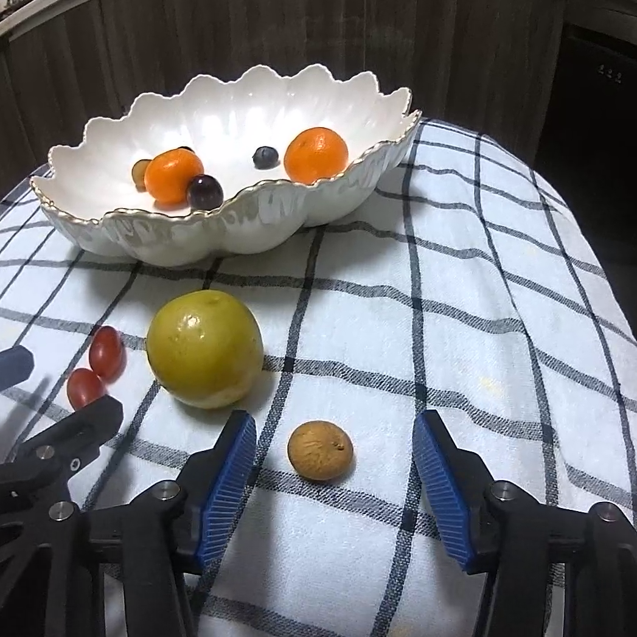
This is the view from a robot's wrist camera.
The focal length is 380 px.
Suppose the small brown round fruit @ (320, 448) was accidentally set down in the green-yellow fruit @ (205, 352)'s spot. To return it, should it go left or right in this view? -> right
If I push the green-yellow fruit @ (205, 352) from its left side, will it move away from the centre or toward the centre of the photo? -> toward the centre
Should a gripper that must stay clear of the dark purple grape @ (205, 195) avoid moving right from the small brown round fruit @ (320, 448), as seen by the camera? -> no
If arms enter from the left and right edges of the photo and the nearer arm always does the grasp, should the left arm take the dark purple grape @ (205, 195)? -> yes
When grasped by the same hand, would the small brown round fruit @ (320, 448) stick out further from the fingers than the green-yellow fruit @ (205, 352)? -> no
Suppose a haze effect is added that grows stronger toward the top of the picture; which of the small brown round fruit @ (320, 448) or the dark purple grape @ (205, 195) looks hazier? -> the dark purple grape
